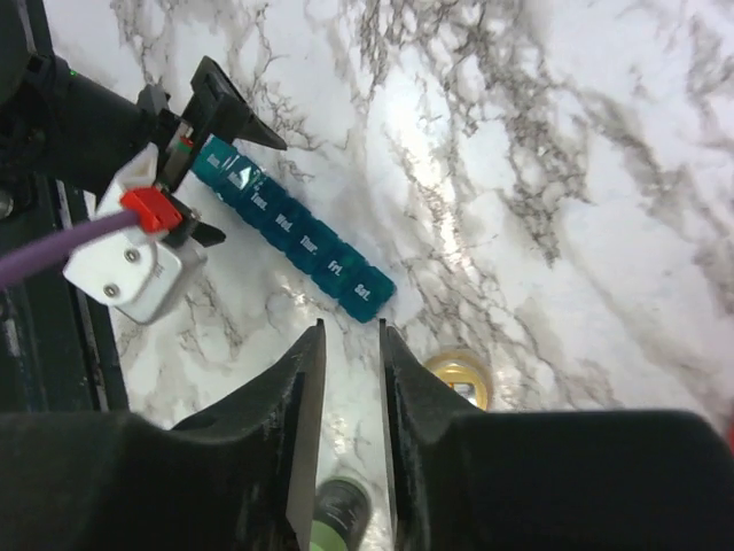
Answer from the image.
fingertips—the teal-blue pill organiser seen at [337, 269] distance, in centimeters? From the end effector fingertips to the teal-blue pill organiser seen at [337, 269] it is 20.0 cm.
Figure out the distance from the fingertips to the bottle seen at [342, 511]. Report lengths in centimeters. Right now, the bottle seen at [342, 511] is 20.5 cm from the gripper tips.
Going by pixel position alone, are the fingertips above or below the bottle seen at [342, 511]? The fingertips appear above the bottle seen at [342, 511] in the image.
